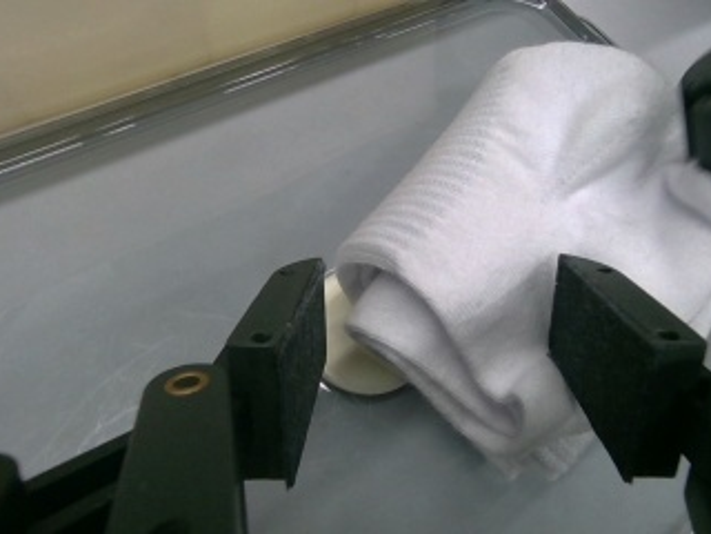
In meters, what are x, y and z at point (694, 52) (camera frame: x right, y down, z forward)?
(0.148, -0.094, 0.200)

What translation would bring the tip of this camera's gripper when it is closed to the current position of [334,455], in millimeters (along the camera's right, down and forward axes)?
(-23, 38, 5)

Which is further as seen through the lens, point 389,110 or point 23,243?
point 389,110

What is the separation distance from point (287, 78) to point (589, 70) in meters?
0.104

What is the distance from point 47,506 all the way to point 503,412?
2.90 inches

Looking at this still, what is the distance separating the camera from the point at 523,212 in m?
0.094

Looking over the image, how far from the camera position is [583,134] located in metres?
0.099

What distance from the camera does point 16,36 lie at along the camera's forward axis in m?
0.124

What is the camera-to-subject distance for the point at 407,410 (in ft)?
0.405

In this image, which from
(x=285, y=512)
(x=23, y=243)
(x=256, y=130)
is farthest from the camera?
(x=256, y=130)

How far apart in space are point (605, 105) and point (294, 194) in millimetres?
89

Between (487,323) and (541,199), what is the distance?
27mm

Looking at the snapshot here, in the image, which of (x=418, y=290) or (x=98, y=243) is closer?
(x=418, y=290)

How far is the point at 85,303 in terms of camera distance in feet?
0.424

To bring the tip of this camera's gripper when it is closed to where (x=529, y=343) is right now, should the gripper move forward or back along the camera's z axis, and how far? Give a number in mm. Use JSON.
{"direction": "back", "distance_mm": 24}

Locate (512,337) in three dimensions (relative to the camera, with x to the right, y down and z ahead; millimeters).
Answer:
(29, 13, 88)

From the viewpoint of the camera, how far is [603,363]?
0.230 ft

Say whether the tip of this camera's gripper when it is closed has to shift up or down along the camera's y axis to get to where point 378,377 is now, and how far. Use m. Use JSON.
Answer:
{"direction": "down", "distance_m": 0.020}

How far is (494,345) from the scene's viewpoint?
91 millimetres

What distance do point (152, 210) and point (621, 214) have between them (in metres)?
0.122

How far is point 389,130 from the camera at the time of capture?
0.537 feet

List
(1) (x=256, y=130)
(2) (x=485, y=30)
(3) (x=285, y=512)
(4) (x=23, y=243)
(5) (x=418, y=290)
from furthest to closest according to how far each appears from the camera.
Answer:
1. (2) (x=485, y=30)
2. (1) (x=256, y=130)
3. (4) (x=23, y=243)
4. (3) (x=285, y=512)
5. (5) (x=418, y=290)

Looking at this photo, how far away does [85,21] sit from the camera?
0.424ft

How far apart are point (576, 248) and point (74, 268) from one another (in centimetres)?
12.5

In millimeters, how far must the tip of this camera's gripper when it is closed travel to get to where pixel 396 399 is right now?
30

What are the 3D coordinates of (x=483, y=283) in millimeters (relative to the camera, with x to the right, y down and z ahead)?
(25, 3, 91)

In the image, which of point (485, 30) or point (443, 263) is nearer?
point (443, 263)
